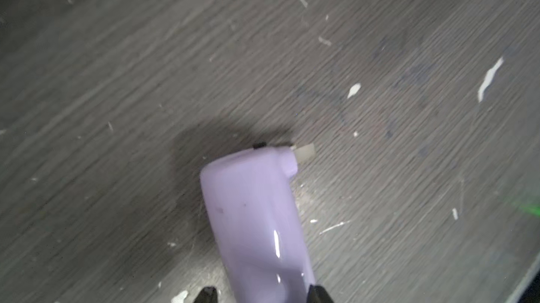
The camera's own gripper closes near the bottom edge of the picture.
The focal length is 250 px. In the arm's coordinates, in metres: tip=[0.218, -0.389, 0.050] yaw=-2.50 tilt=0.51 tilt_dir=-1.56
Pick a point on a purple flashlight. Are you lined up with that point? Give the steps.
Purple flashlight: at (254, 216)
Where the gripper would land: (258, 301)
Offset right in the picture ≈ -0.003 m
Offset up in the picture ≈ 0.032 m
Picture right, in the arm's axes = (cos(yaw), sin(yaw)) = (cos(-2.50), sin(-2.50)) = (-0.801, -0.598)
Picture up, in the arm's axes = (-sin(yaw), cos(yaw)) = (0.598, -0.801)
Move = offset right · picture right + offset up · picture up = -0.003 · (-0.801, -0.598) + 0.032 · (0.598, -0.801) = (0.022, -0.024) m
New position = tip + move = (0.218, -0.389) + (0.022, -0.024) = (0.240, -0.413) m
Length of the move = √(0.022² + (-0.024)²) = 0.033 m
Lined up (within 0.02 m)? 0.033 ≥ 0.02, so no
